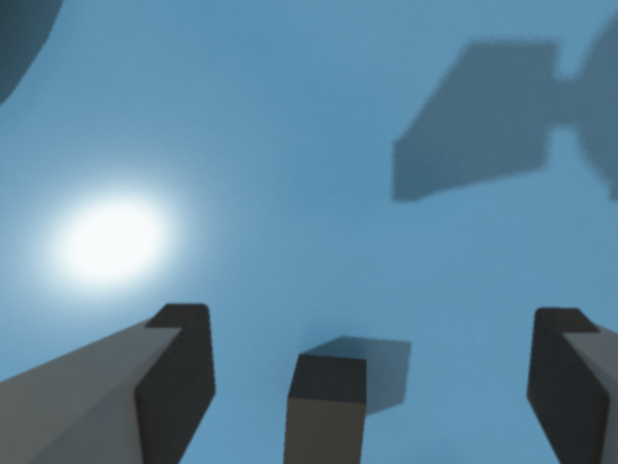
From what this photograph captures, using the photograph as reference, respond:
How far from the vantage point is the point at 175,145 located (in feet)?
0.512

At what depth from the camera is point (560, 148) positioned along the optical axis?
140mm

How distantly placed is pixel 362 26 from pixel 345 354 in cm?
11.6

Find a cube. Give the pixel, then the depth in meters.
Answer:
(326, 413), 0.149 meters

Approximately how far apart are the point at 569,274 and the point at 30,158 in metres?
0.192

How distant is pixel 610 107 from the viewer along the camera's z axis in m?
0.134

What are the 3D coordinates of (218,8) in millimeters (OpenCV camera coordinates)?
(-28, -71, 142)

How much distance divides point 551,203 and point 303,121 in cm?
9.0

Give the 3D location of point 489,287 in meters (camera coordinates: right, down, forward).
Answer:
(0.065, 0.020, 0.157)

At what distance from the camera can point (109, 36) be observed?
149 millimetres

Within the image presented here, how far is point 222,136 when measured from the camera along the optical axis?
15.3 centimetres

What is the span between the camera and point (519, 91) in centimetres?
13.6

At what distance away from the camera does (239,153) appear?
0.154 meters

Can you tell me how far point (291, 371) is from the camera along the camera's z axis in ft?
0.575
